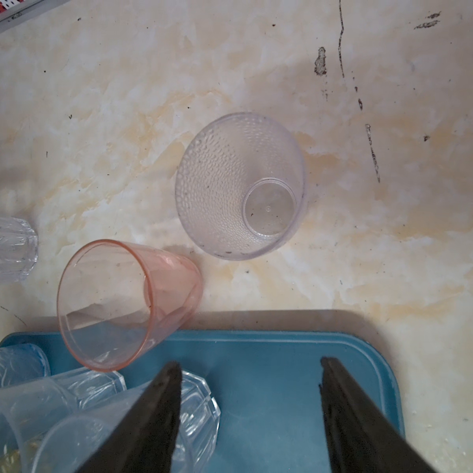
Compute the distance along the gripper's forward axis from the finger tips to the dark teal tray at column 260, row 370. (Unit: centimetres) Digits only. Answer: 7.5
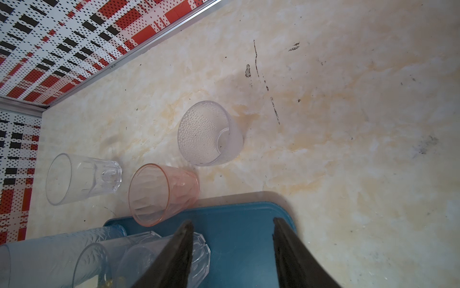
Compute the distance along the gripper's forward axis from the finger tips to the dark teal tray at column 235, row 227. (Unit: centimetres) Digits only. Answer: 9.5
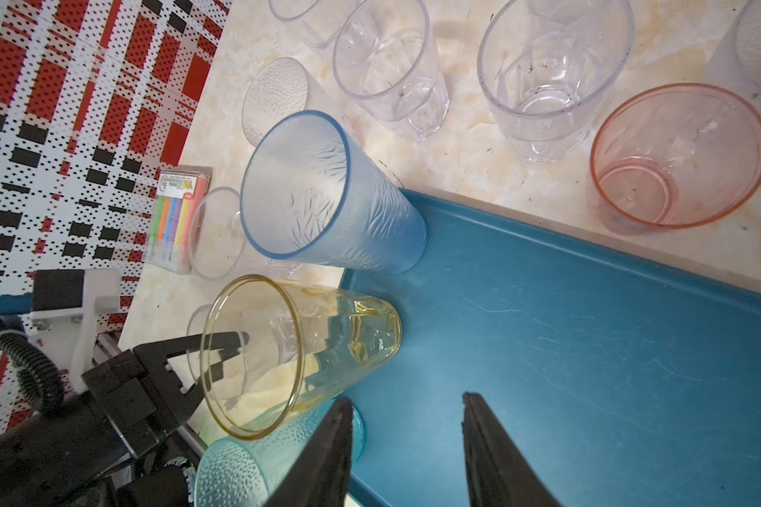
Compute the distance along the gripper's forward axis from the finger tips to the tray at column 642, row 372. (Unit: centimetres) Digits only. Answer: 8.8
